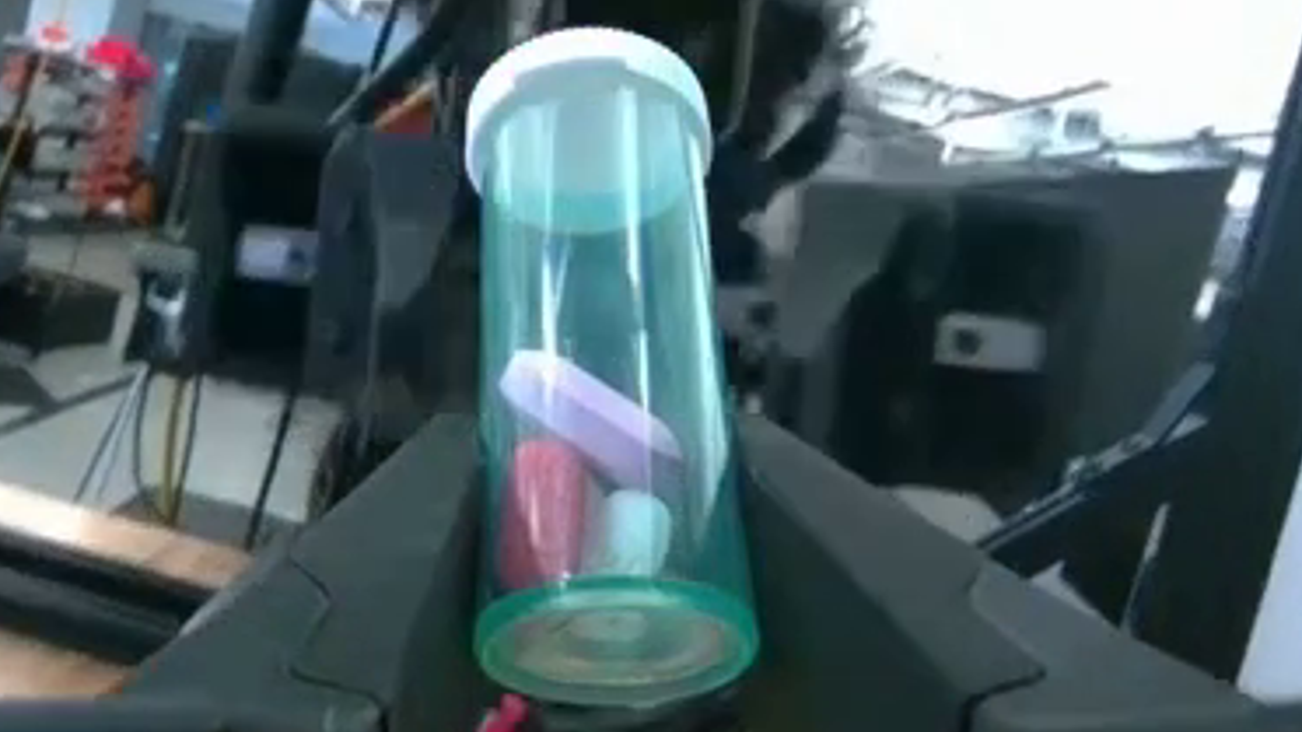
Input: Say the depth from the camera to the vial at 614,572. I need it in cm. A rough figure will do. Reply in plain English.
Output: Measured from the camera, the vial at 614,572 is 9 cm away.
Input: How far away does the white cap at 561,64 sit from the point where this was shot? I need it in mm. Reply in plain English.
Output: The white cap at 561,64 sits 123 mm from the camera.
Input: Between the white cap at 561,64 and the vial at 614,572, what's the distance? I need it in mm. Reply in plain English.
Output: A straight line from the white cap at 561,64 to the vial at 614,572 would be 58 mm long.
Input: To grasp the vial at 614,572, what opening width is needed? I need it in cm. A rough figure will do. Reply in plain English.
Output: The vial at 614,572 is approximately 2 cm in width.
